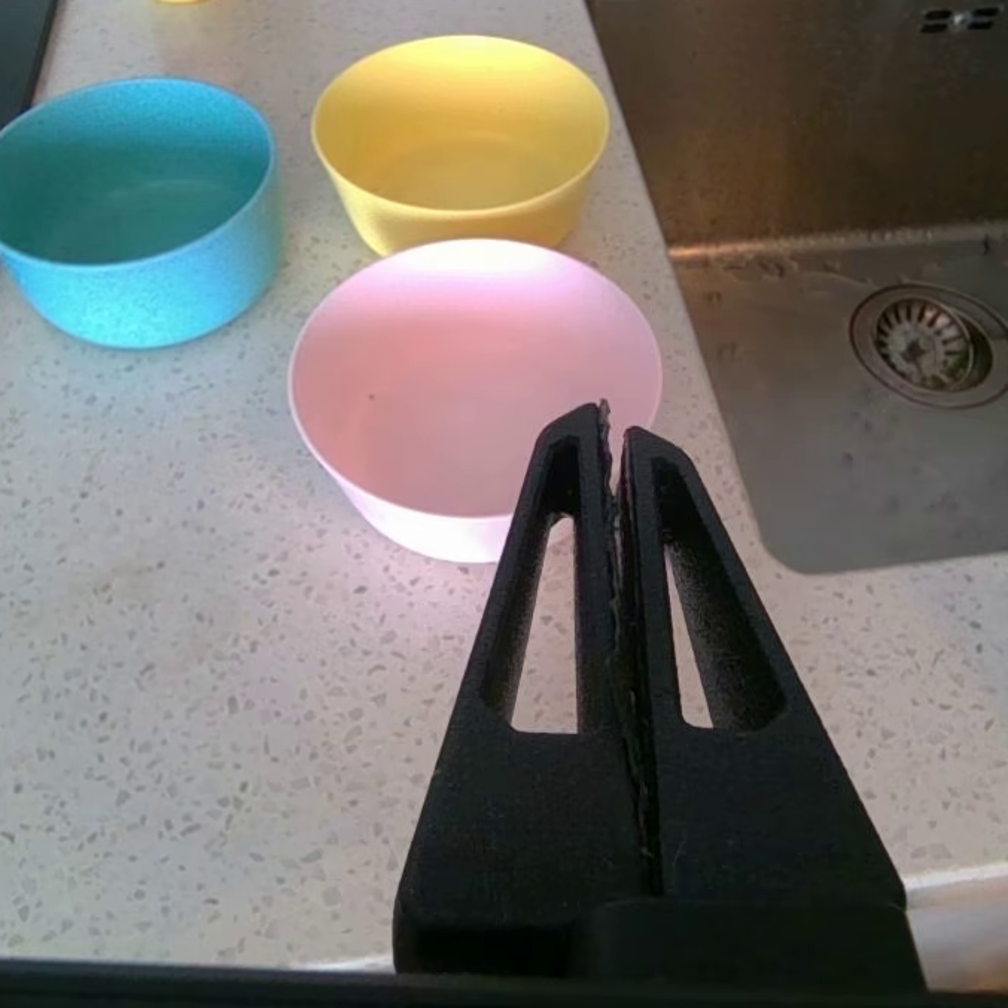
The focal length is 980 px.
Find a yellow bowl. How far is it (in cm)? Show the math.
Location: (457, 131)
Endpoints: (318, 149), (606, 136)
Size in the image = √((606 − 318)² + (149 − 136)²) = 288 px
Actual size ≈ 12.0 cm
Distance = focal length × actual size / size in the image = 980 × 12.0 / 288 = 40.8 cm
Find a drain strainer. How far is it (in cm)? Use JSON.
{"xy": [934, 343], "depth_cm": 71.3}
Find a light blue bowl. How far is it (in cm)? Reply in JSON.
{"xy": [121, 186], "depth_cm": 41.8}
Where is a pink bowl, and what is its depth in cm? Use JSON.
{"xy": [471, 335], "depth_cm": 36.9}
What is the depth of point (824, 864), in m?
0.075
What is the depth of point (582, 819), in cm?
7.8
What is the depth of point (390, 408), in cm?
36.3
